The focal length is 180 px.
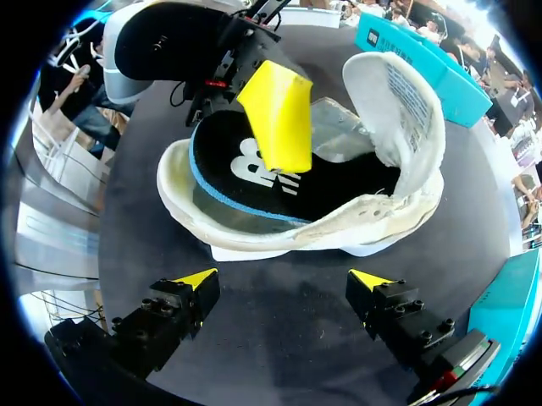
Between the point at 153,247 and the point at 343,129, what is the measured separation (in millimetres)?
248

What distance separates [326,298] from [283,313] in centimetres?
4.8

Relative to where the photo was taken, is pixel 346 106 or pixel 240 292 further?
pixel 346 106

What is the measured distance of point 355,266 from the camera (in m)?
0.178

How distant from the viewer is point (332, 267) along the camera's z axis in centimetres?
17.8

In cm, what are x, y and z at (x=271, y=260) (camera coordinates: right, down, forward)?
(-1.2, 5.5, 18.1)

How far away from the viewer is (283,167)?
0.066 meters

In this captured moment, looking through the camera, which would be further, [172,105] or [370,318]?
[172,105]

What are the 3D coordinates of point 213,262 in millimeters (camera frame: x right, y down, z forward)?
(-76, 60, 180)

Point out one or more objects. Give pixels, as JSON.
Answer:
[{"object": "black insole", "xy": [255, 173]}]

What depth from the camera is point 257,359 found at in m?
0.145

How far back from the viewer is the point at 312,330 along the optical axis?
6.19 inches

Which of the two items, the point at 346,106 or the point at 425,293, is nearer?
the point at 425,293

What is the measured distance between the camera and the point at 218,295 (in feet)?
0.334

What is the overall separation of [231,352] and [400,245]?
0.781 feet

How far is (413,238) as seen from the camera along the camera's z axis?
184 mm

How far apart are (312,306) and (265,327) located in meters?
0.056

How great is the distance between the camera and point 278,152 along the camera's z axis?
0.211ft
